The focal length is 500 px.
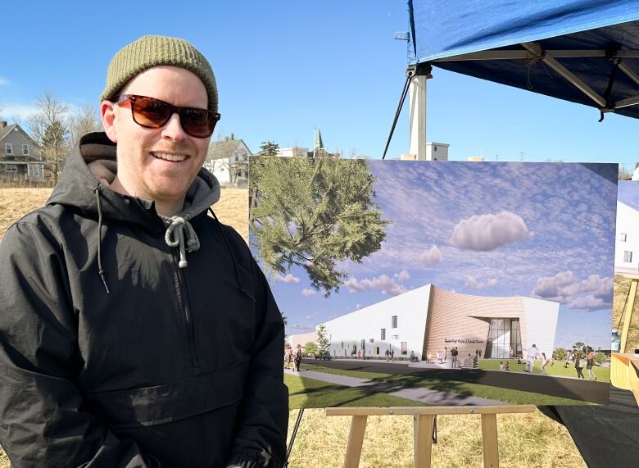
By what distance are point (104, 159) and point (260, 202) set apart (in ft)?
4.39

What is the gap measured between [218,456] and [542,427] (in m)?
3.30

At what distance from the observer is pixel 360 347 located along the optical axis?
2.64m

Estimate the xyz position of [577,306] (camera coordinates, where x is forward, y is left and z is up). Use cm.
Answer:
(269, -138, -39)

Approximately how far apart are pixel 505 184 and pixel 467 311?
696mm

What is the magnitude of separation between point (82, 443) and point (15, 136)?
41005 millimetres

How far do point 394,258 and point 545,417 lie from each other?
2.27 m

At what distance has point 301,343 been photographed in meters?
2.64

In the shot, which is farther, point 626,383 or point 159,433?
point 626,383

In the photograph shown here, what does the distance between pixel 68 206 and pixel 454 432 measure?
11.0 feet

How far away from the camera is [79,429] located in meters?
0.97

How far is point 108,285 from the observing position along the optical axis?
1051 mm

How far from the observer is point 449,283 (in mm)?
2633

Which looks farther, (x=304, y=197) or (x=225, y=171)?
(x=225, y=171)

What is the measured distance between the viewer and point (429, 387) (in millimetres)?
2564

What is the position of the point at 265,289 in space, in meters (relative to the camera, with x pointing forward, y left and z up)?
(1.40, 0.15, -0.16)

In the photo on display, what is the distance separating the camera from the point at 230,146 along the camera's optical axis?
138 ft

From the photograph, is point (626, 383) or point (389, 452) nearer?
point (626, 383)

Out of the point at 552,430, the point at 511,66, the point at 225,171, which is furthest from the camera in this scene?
the point at 225,171

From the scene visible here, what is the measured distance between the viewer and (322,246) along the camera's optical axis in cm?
257

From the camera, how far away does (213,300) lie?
1177 millimetres

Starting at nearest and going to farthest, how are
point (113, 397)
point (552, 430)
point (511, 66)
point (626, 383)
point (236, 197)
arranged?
point (113, 397) < point (626, 383) < point (511, 66) < point (552, 430) < point (236, 197)

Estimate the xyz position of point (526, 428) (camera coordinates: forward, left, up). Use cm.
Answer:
(372, -153, -144)
